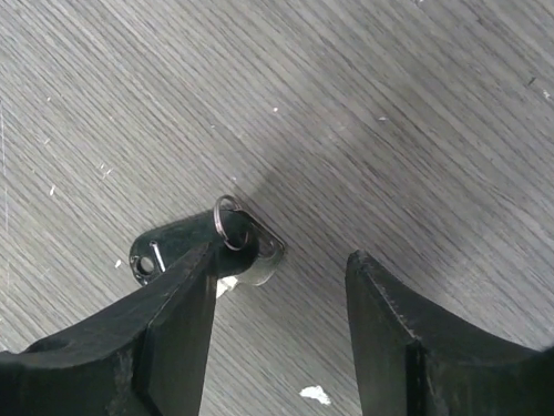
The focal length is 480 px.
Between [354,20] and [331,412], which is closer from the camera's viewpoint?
[354,20]

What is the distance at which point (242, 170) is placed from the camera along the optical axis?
0.508 feet

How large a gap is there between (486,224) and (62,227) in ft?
0.470

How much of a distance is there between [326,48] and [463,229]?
69 mm

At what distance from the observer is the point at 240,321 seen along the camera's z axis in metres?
0.166

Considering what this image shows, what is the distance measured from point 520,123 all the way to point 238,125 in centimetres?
8.4

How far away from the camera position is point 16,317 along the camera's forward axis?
186mm

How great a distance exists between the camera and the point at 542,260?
142 mm

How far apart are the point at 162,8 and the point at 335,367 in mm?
130

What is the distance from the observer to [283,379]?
168 mm

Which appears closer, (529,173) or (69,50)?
(529,173)

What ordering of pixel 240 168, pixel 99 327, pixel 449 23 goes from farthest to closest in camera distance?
1. pixel 240 168
2. pixel 449 23
3. pixel 99 327

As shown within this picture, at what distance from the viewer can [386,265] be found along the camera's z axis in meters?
0.152

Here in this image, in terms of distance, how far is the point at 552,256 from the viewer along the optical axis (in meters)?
0.141

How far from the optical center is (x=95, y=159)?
16.5 centimetres

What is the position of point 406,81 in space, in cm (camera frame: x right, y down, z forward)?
(3.8, -3.7, 13.9)

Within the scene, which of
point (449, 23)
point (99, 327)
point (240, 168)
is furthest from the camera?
point (240, 168)

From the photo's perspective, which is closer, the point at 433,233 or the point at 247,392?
the point at 433,233

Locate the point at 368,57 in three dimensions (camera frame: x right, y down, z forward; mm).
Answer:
(27, -44, 140)

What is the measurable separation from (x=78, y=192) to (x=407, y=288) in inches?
4.68

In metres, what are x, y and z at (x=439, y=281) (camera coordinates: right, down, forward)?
(0.051, 0.023, 0.149)

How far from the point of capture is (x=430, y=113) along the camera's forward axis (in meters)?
0.140

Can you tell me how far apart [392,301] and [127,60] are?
0.114 m
